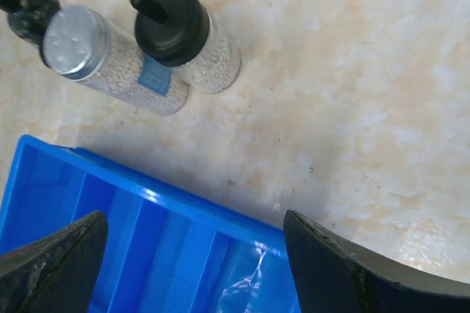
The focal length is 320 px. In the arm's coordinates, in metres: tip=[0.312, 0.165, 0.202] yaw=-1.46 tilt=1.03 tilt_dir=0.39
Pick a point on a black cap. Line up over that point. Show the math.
Black cap: pixel (172, 27)
Spot straight below the gripper: (276, 211)
Error right in the image ~ -0.058 m
Error up in the image ~ 0.148 m
Image right, in the arm's axes = (cos(yaw), sin(yaw)) = (cos(-1.46), sin(-1.46)) = (0.111, -0.994)
Image up, in the arm's axes = (-sin(yaw), cos(yaw)) = (0.994, 0.111)
Move = error right * image right + error up * image up = -0.058 * (0.111, -0.994) + 0.148 * (0.994, 0.111) = (0.141, 0.074) m
New position = tip + move = (0.312, 0.165) + (0.141, 0.074) = (0.453, 0.239) m
Length of the move = sqrt(0.141**2 + 0.074**2) = 0.159 m
Lined up before the move (within 0.02 m)? 0.159 >= 0.02, so no
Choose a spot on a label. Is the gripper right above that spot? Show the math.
Label: pixel (154, 79)
Spot straight below the gripper: (276, 211)
Error right in the image ~ -0.101 m
Error up in the image ~ 0.127 m
Image right, in the arm's axes = (cos(yaw), sin(yaw)) = (cos(-1.46), sin(-1.46)) = (0.111, -0.994)
Image up, in the arm's axes = (-sin(yaw), cos(yaw)) = (0.994, 0.111)
Move = error right * image right + error up * image up = -0.101 * (0.111, -0.994) + 0.127 * (0.994, 0.111) = (0.115, 0.114) m
New position = tip + move = (0.312, 0.165) + (0.115, 0.114) = (0.427, 0.279) m
Length of the move = sqrt(0.115**2 + 0.114**2) = 0.162 m
Lined up (within 0.02 m)? 0.162 >= 0.02, so no
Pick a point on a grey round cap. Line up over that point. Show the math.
Grey round cap: pixel (76, 40)
Spot straight below the gripper: (276, 211)
Error right in the image ~ -0.121 m
Error up in the image ~ 0.133 m
Image right, in the arm's axes = (cos(yaw), sin(yaw)) = (cos(-1.46), sin(-1.46)) = (0.111, -0.994)
Image up, in the arm's axes = (-sin(yaw), cos(yaw)) = (0.994, 0.111)
Move = error right * image right + error up * image up = -0.121 * (0.111, -0.994) + 0.133 * (0.994, 0.111) = (0.119, 0.135) m
New position = tip + move = (0.312, 0.165) + (0.119, 0.135) = (0.431, 0.300) m
Length of the move = sqrt(0.119**2 + 0.135**2) = 0.180 m
Lined up before the move (within 0.02 m)? 0.180 >= 0.02, so no
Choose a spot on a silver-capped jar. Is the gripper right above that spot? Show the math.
Silver-capped jar: pixel (91, 52)
Spot straight below the gripper: (276, 211)
Error right in the image ~ -0.106 m
Error up in the image ~ 0.120 m
Image right, in the arm's axes = (cos(yaw), sin(yaw)) = (cos(-1.46), sin(-1.46)) = (0.111, -0.994)
Image up, in the arm's axes = (-sin(yaw), cos(yaw)) = (0.994, 0.111)
Move = error right * image right + error up * image up = -0.106 * (0.111, -0.994) + 0.120 * (0.994, 0.111) = (0.108, 0.119) m
New position = tip + move = (0.312, 0.165) + (0.108, 0.119) = (0.420, 0.284) m
Length of the move = sqrt(0.108**2 + 0.119**2) = 0.161 m
Lined up (within 0.02 m)? 0.161 >= 0.02, so no
